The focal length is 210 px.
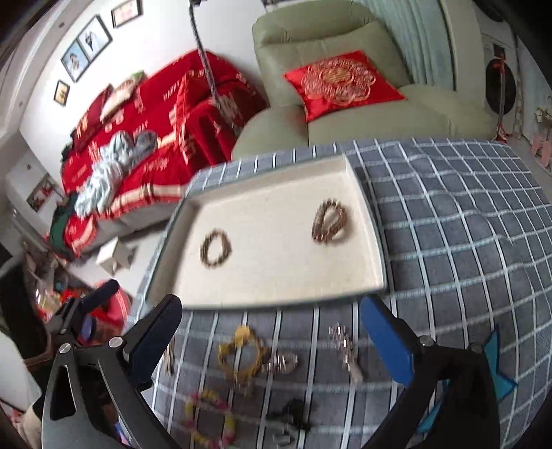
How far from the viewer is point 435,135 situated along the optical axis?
41.7cm

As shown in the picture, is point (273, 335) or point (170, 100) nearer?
point (273, 335)

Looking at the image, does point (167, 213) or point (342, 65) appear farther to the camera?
point (167, 213)

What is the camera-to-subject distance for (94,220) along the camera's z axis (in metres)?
1.143

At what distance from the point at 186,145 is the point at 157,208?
0.500 m

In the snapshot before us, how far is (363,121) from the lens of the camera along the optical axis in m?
0.545

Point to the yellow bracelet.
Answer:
(242,352)

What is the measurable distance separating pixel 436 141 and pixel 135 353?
0.467m

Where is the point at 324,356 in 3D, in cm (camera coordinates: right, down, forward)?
(5.0, 11.0, 16.8)

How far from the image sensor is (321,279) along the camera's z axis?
21.4 centimetres

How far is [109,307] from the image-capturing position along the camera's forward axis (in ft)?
1.998

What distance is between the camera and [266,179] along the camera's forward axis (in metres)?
0.326

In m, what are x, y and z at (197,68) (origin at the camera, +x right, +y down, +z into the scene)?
(-0.466, -1.075, 0.985)

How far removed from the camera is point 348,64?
24.61 inches

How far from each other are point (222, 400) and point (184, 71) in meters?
1.591

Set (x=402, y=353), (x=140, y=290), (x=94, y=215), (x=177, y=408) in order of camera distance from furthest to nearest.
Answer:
1. (x=94, y=215)
2. (x=140, y=290)
3. (x=177, y=408)
4. (x=402, y=353)

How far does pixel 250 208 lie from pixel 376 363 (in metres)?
0.266

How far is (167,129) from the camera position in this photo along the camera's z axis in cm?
123.1
